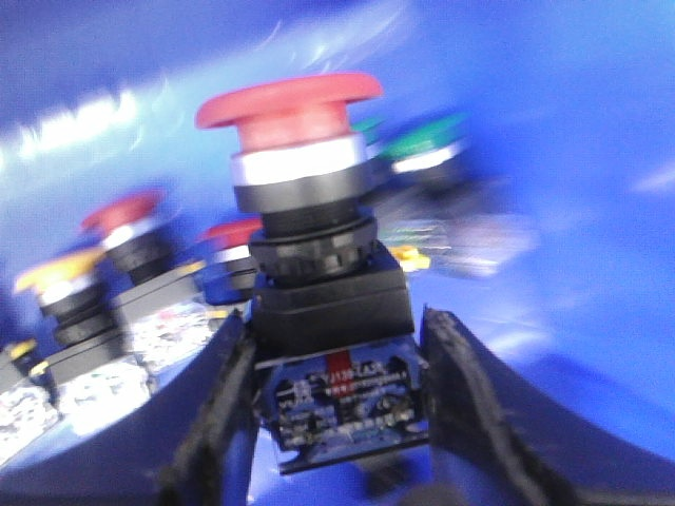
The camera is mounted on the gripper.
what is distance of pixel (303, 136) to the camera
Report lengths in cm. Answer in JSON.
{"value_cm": 10.0}
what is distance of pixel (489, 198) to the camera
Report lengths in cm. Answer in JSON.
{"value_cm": 25.8}
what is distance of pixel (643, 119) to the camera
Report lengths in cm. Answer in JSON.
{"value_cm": 17.0}
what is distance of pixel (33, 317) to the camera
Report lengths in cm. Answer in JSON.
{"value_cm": 26.0}
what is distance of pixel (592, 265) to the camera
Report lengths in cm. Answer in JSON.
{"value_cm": 21.3}
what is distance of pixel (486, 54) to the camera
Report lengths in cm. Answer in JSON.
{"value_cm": 21.7}
